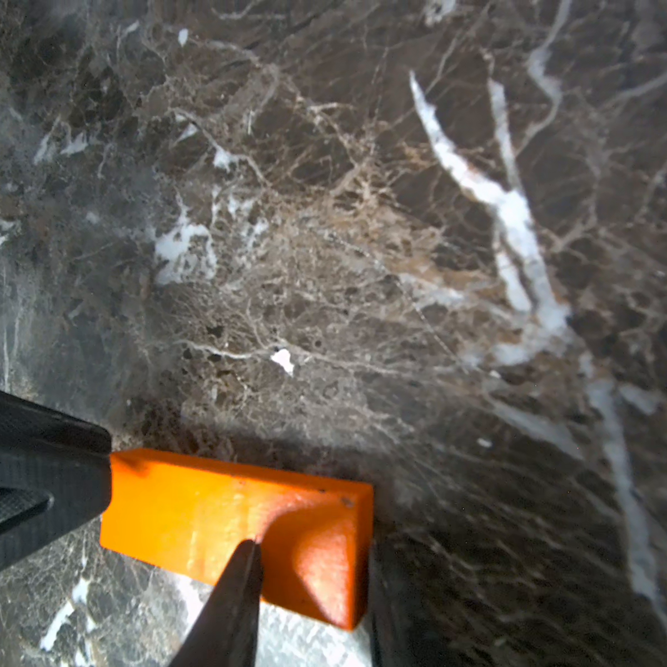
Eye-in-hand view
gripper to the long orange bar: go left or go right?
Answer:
My answer: left.
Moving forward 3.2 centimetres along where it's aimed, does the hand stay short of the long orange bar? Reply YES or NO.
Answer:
NO.
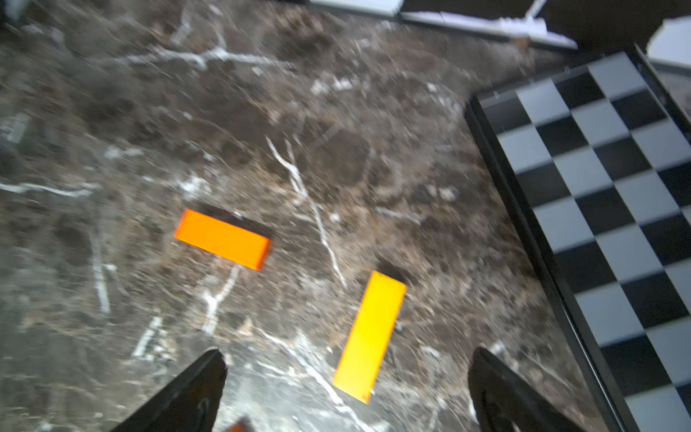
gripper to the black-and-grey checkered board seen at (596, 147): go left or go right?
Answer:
My answer: right.
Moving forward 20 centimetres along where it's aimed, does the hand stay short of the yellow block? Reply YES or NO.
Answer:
NO.
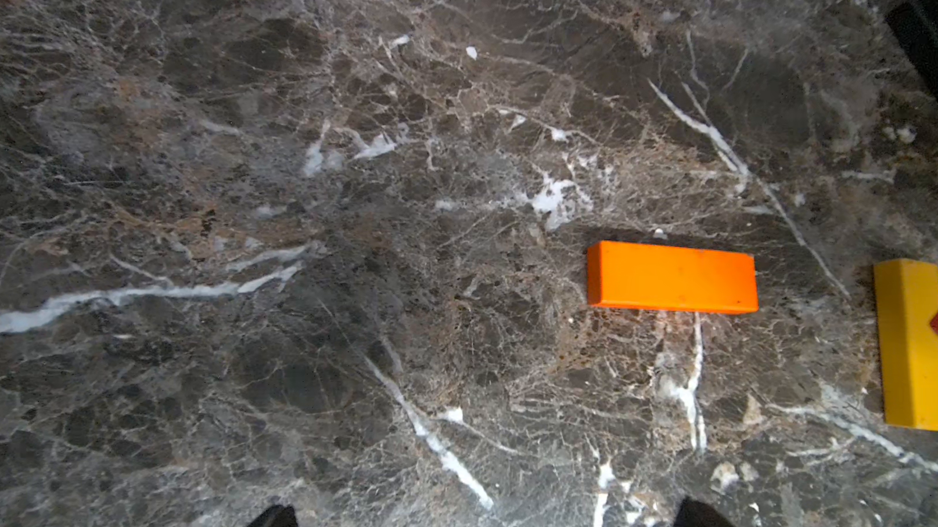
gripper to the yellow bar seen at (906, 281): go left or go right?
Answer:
My answer: right.
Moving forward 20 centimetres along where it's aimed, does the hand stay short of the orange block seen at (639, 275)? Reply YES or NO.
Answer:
NO.
